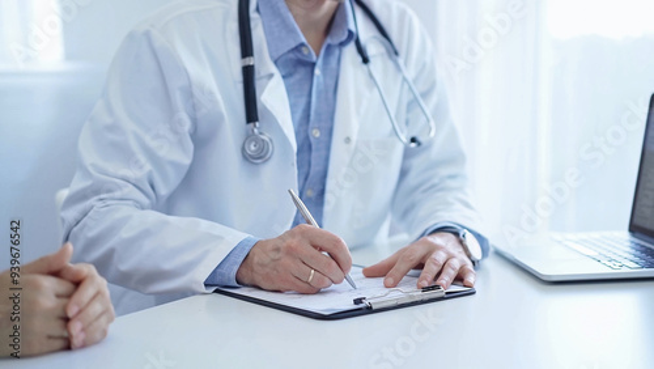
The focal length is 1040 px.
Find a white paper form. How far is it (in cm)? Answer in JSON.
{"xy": [336, 295], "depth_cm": 118.3}
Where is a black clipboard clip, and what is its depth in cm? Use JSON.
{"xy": [400, 297], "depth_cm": 114.7}
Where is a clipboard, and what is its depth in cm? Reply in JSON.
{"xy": [351, 297], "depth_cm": 116.6}
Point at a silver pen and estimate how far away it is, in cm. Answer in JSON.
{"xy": [311, 223], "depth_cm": 122.5}
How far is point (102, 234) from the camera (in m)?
1.31
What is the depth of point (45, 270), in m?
1.01
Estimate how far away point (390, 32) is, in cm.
166.5
